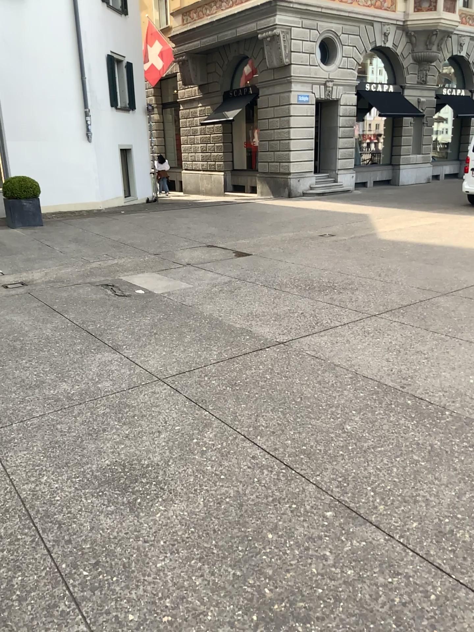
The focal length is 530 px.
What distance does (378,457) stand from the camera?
2.60m

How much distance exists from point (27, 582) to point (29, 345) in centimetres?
263

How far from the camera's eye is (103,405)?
127 inches

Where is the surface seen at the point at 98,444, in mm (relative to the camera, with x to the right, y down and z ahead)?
(-728, 718, 2787)

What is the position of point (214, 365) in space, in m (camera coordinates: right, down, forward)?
(-0.15, 0.41, 3.78)

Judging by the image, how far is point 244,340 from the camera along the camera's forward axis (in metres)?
4.22

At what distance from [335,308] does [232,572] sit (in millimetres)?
3297

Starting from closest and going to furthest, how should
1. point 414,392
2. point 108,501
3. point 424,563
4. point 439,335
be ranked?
1. point 424,563
2. point 108,501
3. point 414,392
4. point 439,335

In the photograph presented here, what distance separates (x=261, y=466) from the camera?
2557mm

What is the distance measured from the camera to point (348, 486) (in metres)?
2.38

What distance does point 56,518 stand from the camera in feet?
7.31

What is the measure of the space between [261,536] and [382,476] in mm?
686

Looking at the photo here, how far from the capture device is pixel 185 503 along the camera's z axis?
2.30m

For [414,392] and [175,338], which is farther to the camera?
[175,338]

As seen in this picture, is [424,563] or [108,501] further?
[108,501]

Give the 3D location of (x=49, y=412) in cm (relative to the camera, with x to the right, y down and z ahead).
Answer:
(-112, 62, 316)

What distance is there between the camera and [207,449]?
2717 mm

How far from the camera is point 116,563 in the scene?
1.98 m

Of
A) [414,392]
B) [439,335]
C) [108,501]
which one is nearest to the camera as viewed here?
[108,501]

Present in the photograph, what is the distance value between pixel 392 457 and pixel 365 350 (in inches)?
56.4

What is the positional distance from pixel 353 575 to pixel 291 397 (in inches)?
56.5

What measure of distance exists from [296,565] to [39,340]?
3132mm
